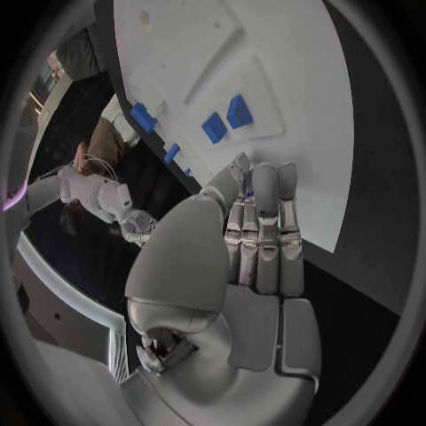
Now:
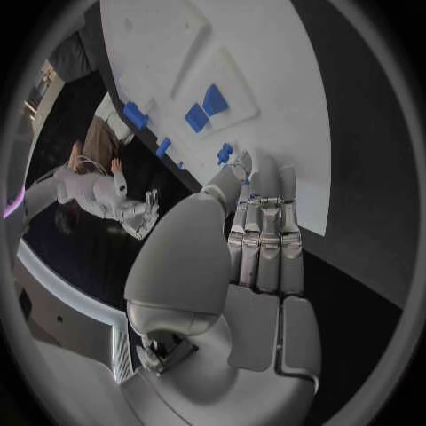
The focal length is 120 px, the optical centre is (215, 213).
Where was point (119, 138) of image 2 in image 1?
[125, 140]
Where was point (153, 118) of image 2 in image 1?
[162, 122]
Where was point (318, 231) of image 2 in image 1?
[328, 248]
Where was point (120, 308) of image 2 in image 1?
[118, 311]
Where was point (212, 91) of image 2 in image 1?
[238, 102]
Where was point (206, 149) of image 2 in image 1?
[219, 160]
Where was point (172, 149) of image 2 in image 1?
[181, 156]
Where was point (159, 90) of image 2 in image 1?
[172, 94]
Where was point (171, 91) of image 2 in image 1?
[187, 97]
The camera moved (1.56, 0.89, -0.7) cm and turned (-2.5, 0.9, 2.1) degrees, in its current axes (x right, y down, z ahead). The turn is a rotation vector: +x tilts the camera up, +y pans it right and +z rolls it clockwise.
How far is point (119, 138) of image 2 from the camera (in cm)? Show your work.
In image 1: (125, 140)
Lens distortion: too large to triangulate
Estimated depth ≈ 70.8 cm
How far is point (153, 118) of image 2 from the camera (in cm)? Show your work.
In image 1: (162, 122)
Lens distortion: too large to triangulate
Estimated depth ≈ 21.8 cm
